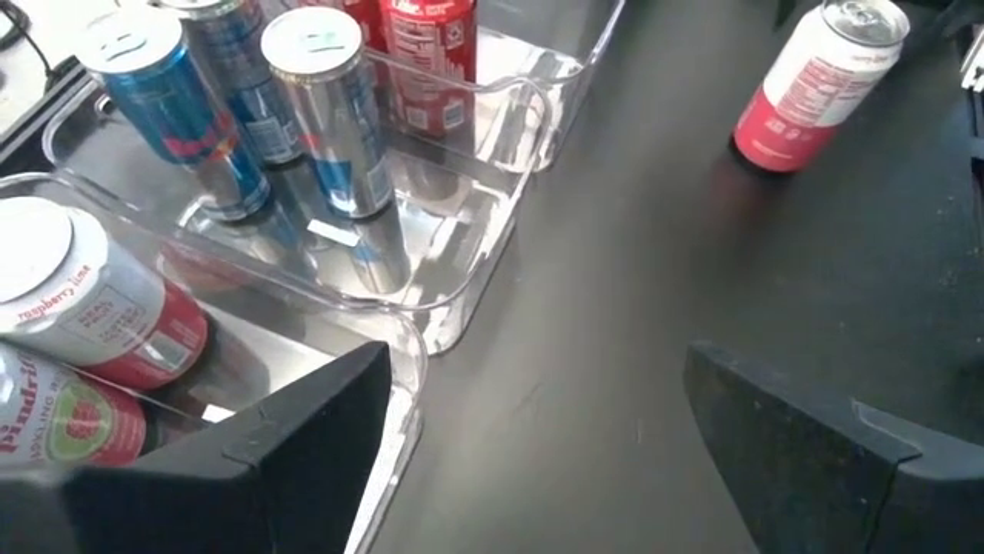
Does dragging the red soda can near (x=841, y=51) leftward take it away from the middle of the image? no
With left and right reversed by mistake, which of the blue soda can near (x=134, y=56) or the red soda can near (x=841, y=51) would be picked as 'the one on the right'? the blue soda can
